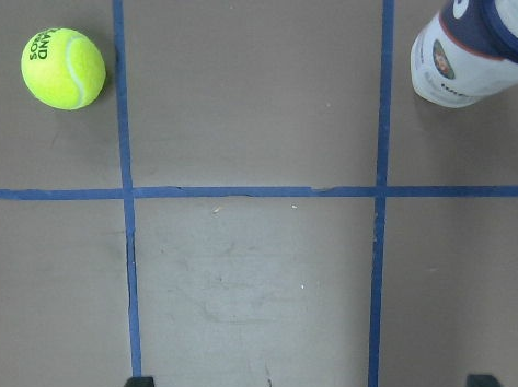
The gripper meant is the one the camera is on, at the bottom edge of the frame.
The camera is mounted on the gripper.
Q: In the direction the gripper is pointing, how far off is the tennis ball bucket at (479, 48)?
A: 140mm
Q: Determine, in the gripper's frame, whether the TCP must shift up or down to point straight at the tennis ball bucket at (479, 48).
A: up
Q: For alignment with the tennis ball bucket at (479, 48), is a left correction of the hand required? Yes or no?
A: no
